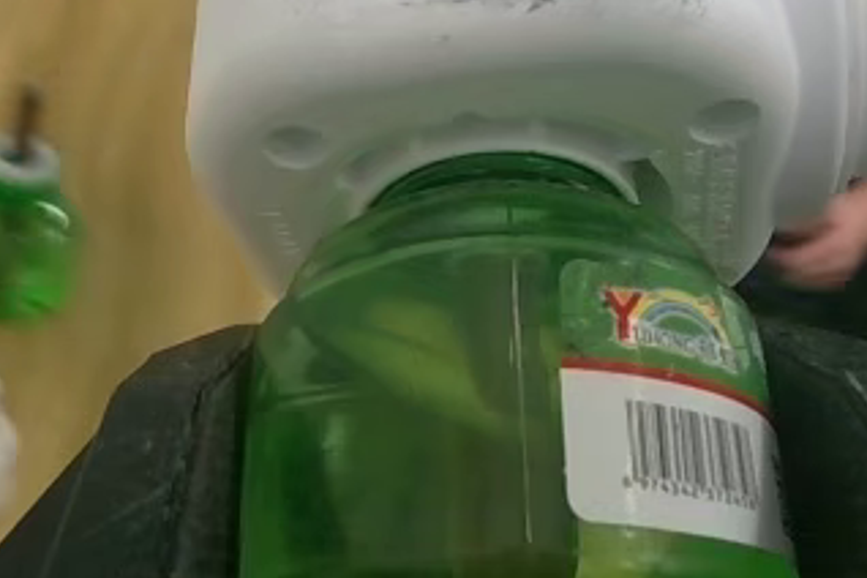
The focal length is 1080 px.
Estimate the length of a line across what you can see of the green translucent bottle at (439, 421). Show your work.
True span ≈ 3.6 cm
Endpoints: (249, 421), (764, 421)
Apparent span = 764 − 249 = 515 px
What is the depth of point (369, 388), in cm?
7.1
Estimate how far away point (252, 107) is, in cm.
8.5
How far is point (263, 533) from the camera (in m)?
0.071
